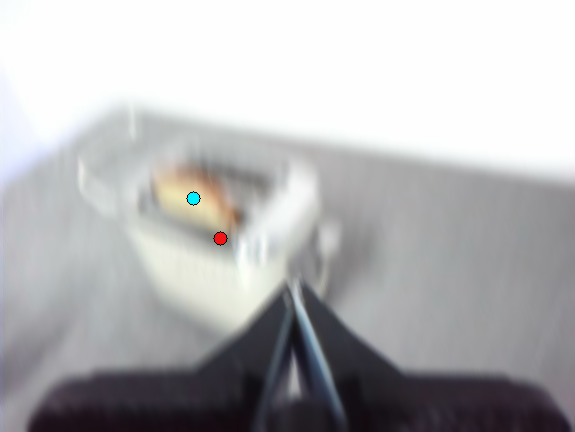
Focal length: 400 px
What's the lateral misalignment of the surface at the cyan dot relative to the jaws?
Lining my fingers up with the surface at the cyan dot takes a sideways move of 11 centimeters left.
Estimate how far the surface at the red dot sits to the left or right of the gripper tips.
Measured left/right from the fingertips, the surface at the red dot sits 8 centimeters left.
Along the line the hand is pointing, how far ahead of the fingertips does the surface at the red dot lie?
Looking down the gripper's axis, the fingertips are behind the surface at the red dot by 29 centimeters.
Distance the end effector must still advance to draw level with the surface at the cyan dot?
The along-axis distance from the fingertips to the surface at the cyan dot works out to 33 centimeters.
